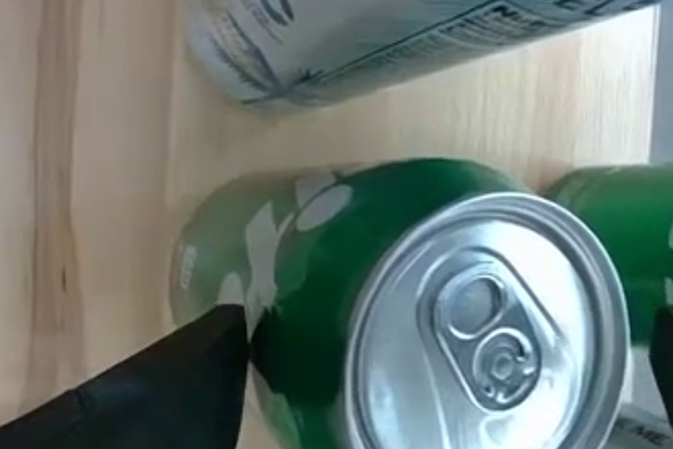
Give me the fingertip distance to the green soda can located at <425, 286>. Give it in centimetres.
Approximately 1.7 centimetres.
